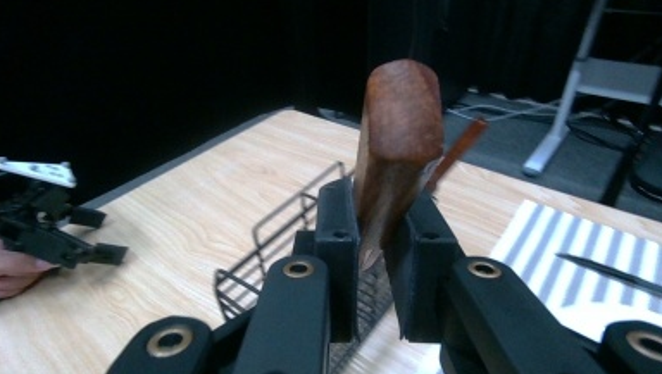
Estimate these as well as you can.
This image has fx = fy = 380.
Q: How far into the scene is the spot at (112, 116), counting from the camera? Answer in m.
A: Roughly 0.767 m.
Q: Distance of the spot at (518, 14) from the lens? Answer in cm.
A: It's roughly 194.8 cm from the lens.
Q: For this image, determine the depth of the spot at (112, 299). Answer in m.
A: It's 0.425 m away.
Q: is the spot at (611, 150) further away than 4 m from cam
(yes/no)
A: No.
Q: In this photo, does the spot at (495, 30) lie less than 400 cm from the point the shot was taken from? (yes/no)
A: Yes.
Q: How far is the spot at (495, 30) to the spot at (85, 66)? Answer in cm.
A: It comes to 200.8 cm.
